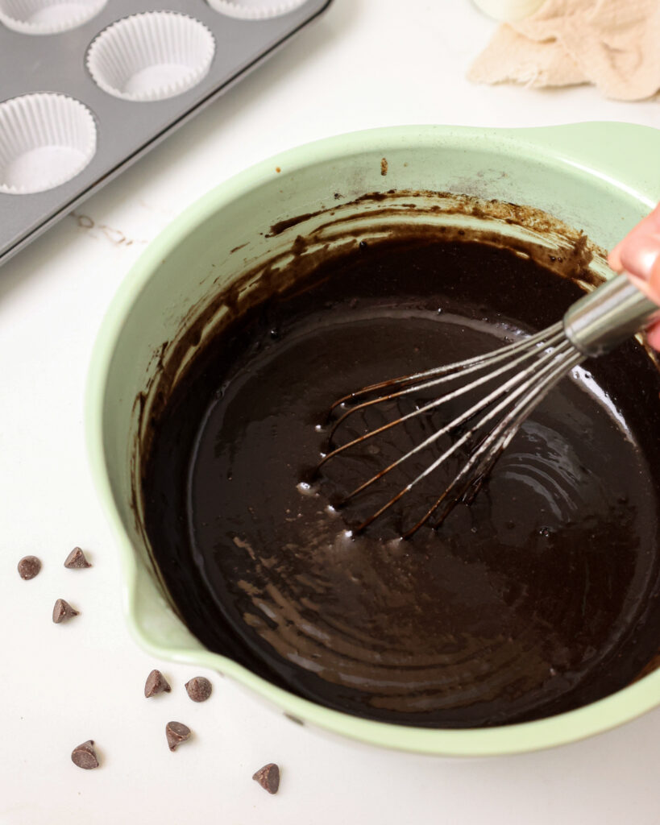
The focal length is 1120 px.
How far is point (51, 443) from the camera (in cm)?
51.3
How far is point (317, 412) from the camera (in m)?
0.523
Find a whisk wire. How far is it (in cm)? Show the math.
Pixel: (486, 443)
Edges: (357, 532), (570, 344)
Size in the image = √((570 - 357)² + (532 - 344)²) = 284 px
Physical size ≈ 11.6 cm
Distance from the camera = focal length · physical size / size in the image = 1120 · 11.6 / 284 = 45.7 cm
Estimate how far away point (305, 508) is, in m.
0.498
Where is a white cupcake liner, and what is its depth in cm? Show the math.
Pixel: (151, 56)
Edges: (89, 68), (213, 44)
Size in the image = √((213 - 89)² + (68 - 44)²) = 126 px
Physical size ≈ 6.7 cm
Distance from the camera = focal length · physical size / size in the image = 1120 · 6.7 / 126 = 59.6 cm
